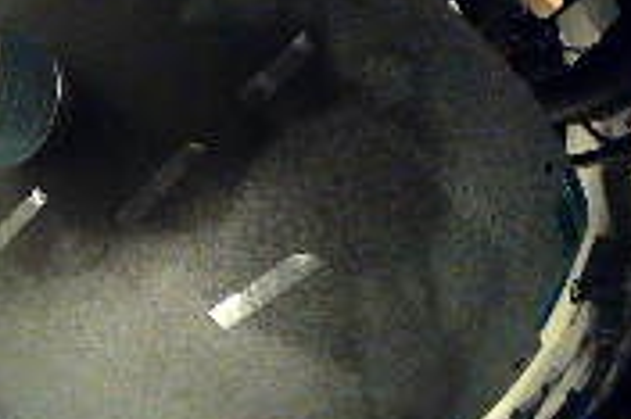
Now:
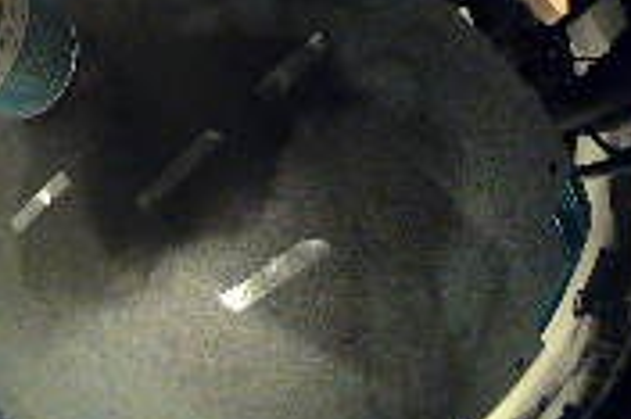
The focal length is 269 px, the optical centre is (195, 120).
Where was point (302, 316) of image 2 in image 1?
[295, 326]
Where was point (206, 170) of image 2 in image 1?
[190, 180]
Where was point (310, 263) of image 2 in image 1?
[301, 275]
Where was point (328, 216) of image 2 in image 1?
[318, 224]
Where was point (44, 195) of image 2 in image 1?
[23, 211]
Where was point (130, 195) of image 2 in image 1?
[110, 210]
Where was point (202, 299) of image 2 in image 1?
[192, 311]
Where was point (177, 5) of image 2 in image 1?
[157, 7]
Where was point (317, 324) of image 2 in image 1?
[310, 331]
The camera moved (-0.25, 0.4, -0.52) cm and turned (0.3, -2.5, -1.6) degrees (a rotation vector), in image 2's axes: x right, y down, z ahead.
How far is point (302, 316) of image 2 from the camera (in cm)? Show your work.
Same point in image 1: (295, 326)
Lens distortion: too large to triangulate
Depth ≈ 9.4 cm
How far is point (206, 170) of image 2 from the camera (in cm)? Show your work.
Same point in image 1: (190, 180)
Lens distortion: small
With the camera's turn undone = (190, 180) rotated by (-0.3, 2.5, 1.6) degrees = (200, 181)
Shift in y = 181 - 170 = 11 px
Pixels from centre = 181 - 120 = 61 px
Depth = (focal length × move down - pixels from centre × move ahead) / shift = (269 × 0.4 - 61 × (-0.52)) / 11 = (107.6 - (-31.72)) / 11 = 139.32 / 11 = 12.7 cm
